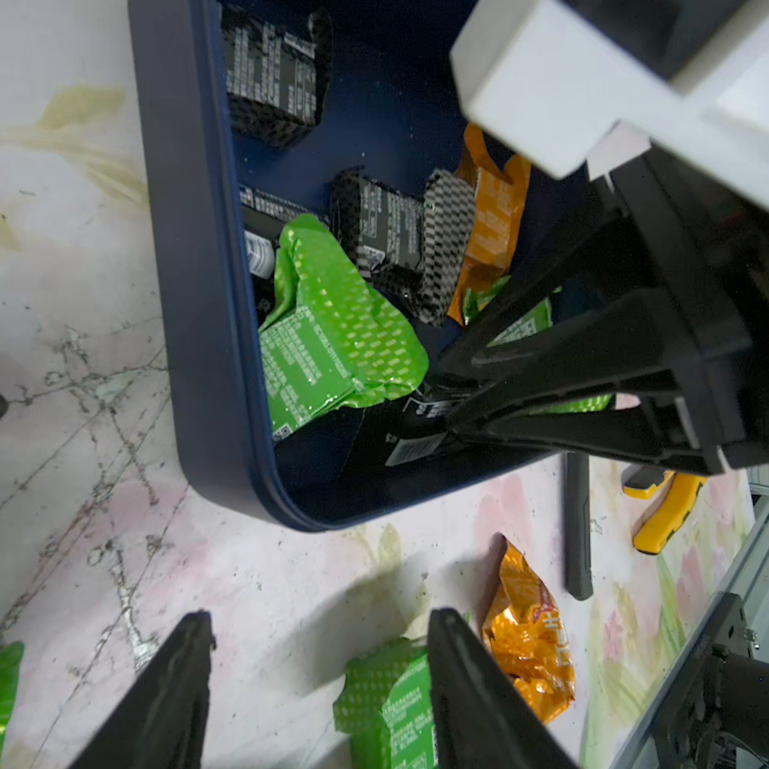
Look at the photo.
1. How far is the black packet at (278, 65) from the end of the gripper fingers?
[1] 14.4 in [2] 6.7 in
2
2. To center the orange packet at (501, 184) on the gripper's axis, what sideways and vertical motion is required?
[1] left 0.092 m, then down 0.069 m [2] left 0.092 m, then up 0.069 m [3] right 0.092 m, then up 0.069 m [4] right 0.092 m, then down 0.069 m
3
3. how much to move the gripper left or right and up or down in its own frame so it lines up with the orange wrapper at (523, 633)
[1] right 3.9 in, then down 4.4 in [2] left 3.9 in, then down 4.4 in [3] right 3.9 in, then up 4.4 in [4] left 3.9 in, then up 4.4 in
1
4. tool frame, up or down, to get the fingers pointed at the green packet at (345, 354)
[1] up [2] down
1
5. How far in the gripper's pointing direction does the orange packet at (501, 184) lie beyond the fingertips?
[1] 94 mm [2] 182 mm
2
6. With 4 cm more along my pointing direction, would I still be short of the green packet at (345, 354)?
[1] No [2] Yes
2
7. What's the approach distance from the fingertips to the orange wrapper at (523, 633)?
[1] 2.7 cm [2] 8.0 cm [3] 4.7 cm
2
